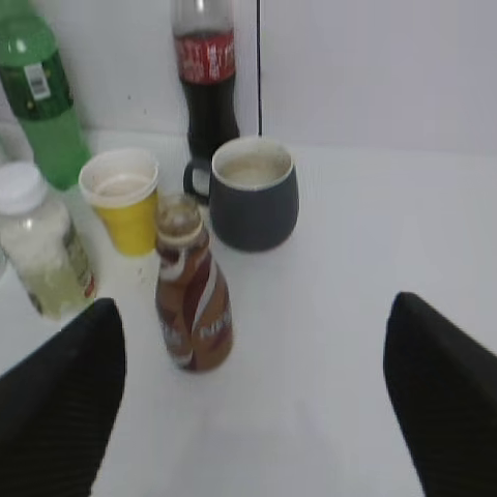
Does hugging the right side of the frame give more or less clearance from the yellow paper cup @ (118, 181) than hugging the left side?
more
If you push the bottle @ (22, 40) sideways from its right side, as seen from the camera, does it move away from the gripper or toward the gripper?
away from the gripper
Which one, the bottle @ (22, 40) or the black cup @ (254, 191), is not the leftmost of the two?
the black cup
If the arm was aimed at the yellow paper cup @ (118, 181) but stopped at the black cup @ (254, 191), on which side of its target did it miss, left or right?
right
